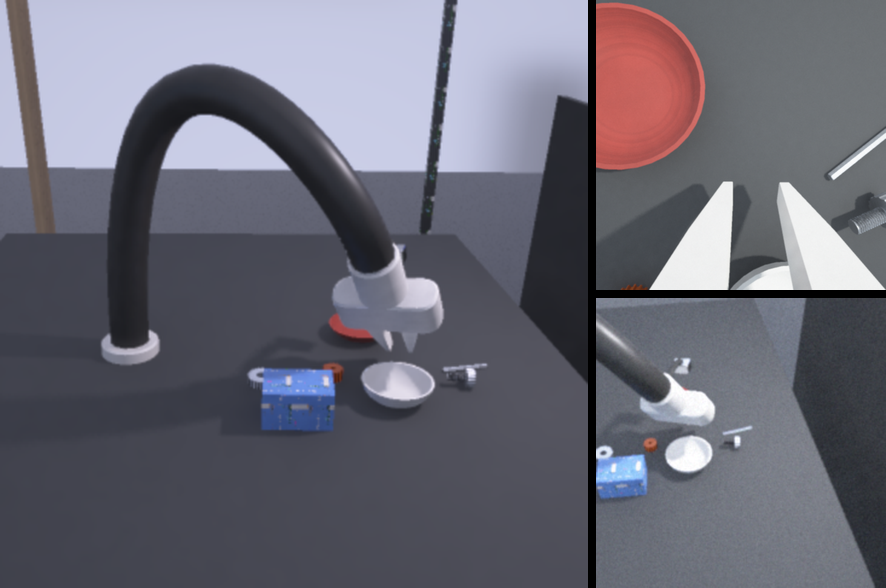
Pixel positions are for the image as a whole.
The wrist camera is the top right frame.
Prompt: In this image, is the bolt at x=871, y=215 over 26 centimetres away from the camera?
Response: Nope

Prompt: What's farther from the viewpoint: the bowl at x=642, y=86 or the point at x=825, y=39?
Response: The point at x=825, y=39

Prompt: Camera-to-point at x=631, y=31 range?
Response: Roughly 14.1 centimetres

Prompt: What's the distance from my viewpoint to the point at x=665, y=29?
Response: Roughly 13.6 centimetres

